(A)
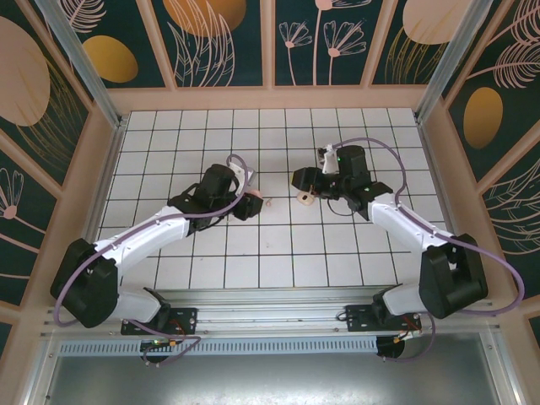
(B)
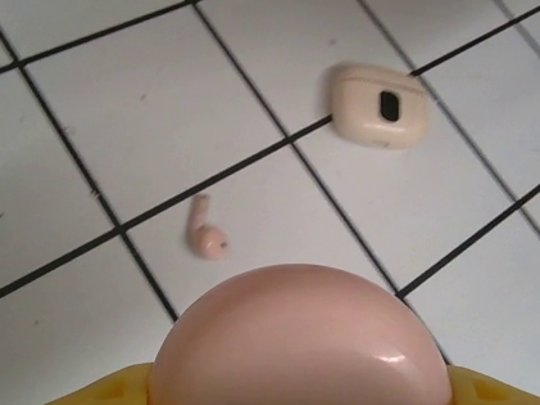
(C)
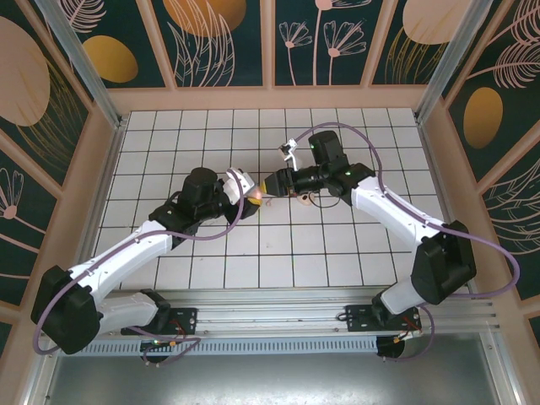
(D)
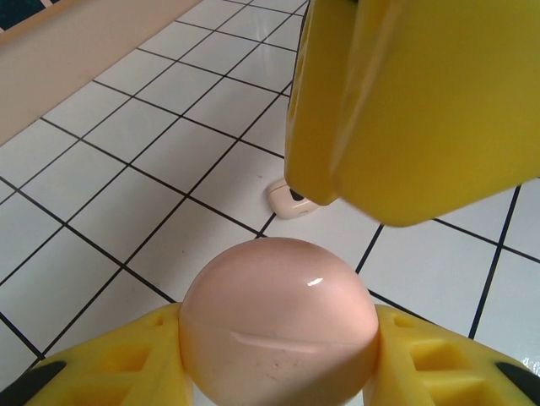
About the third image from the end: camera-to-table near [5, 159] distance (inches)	9
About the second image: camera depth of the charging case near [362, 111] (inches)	10
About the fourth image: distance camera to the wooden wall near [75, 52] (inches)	20
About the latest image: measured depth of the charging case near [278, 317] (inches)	3
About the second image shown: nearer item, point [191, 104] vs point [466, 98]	point [191, 104]
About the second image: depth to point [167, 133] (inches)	10
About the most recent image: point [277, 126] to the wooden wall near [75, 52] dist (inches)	13
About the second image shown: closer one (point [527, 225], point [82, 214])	point [82, 214]
